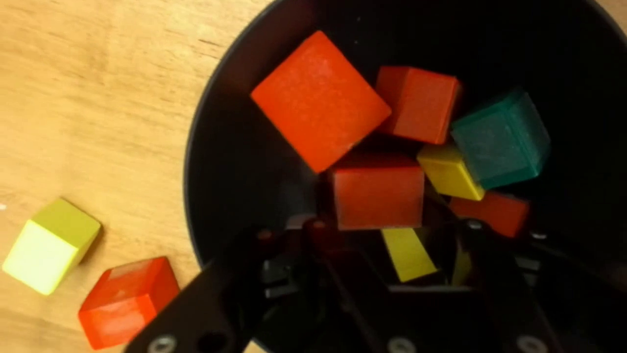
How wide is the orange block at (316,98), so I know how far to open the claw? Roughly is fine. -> Around 4 centimetres, I'd say.
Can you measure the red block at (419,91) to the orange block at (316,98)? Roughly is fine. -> Looks like 4 centimetres.
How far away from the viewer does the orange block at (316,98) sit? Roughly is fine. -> Somewhere near 15 centimetres.
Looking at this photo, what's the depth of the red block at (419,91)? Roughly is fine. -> Roughly 15 centimetres.
